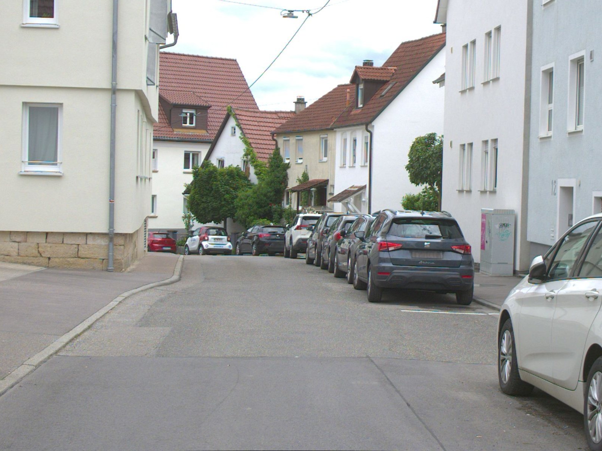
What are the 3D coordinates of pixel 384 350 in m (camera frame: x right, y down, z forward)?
(0.88, 1.32, 13.68)

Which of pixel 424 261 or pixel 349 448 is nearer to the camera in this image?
pixel 349 448

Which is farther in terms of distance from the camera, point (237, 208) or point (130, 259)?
point (237, 208)

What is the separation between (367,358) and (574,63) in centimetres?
1410

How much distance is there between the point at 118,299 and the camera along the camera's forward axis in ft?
64.6

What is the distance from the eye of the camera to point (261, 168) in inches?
2889

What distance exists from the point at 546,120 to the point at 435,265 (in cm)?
816

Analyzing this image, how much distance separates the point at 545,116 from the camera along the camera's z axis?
27.7 m

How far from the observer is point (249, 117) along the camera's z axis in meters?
73.9

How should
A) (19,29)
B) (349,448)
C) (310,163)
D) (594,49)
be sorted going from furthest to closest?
1. (310,163)
2. (19,29)
3. (594,49)
4. (349,448)

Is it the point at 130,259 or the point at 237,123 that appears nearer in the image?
the point at 130,259

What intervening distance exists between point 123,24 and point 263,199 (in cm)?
4163

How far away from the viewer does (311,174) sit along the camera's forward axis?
2607 inches

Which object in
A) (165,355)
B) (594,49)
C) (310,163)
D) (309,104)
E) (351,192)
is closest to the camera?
(165,355)

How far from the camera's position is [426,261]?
2071 centimetres

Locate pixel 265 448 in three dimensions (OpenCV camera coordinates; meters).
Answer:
(-0.22, 1.41, 8.16)

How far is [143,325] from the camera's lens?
1623cm

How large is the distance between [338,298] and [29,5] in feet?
32.3

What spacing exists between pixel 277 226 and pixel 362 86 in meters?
14.8

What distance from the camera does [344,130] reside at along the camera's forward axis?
62.8m

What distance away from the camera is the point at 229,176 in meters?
70.9

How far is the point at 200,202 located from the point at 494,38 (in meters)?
40.4

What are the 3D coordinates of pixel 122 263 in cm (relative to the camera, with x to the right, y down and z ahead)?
(-373, 79, 2677)
